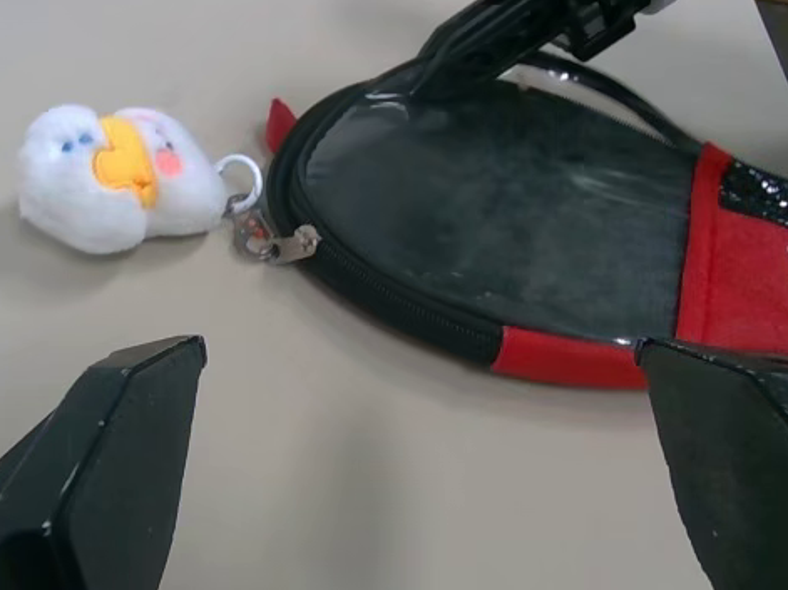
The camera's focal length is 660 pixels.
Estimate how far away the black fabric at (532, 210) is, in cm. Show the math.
Physical span ≈ 13.9 cm
Opposite edges: (316, 144), (682, 257)
Span in pixels = √((682 − 316)² + (257 − 144)²) = 383 px
Distance from the camera = focal length × physical span ÷ span in pixels = 660 × 13.9 ÷ 383 = 24.0 cm
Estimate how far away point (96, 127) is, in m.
0.20
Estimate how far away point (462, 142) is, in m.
0.26
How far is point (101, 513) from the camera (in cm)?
6.5
